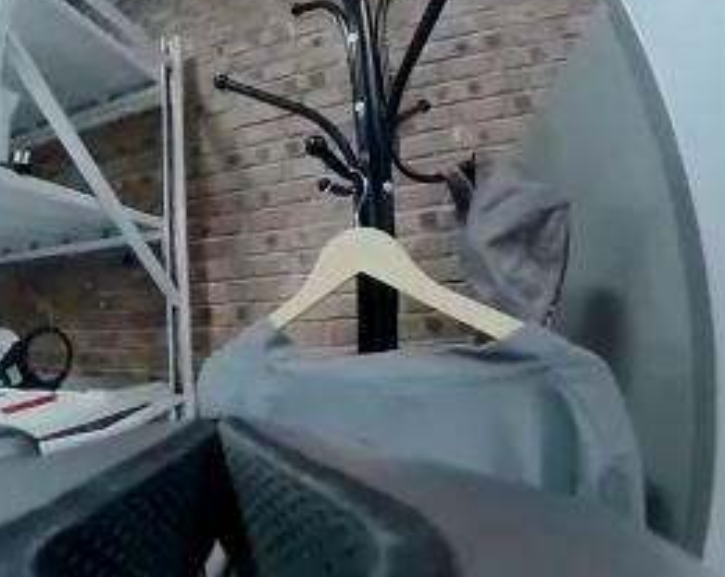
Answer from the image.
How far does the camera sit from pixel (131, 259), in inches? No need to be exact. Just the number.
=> 43
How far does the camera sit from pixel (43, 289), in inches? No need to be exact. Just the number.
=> 44
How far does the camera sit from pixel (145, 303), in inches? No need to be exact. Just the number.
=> 42
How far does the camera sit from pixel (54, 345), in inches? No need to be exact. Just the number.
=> 43
